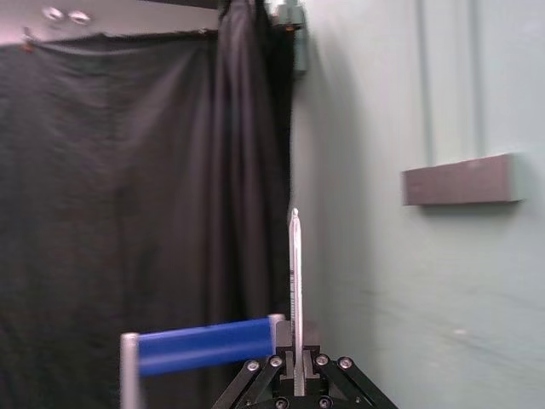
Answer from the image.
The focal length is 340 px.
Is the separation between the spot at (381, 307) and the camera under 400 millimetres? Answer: No
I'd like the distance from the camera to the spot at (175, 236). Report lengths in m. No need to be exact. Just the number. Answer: 1.28
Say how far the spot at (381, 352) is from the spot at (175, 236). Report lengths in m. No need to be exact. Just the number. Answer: 0.82
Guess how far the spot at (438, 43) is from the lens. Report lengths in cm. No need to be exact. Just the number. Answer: 75
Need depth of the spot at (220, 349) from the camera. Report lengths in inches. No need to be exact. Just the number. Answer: 25
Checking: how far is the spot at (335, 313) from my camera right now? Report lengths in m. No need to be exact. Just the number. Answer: 1.26
